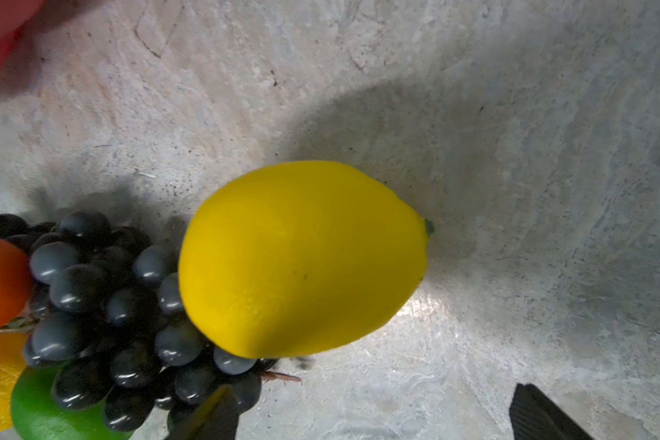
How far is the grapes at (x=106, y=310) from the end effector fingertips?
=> 12.4 cm
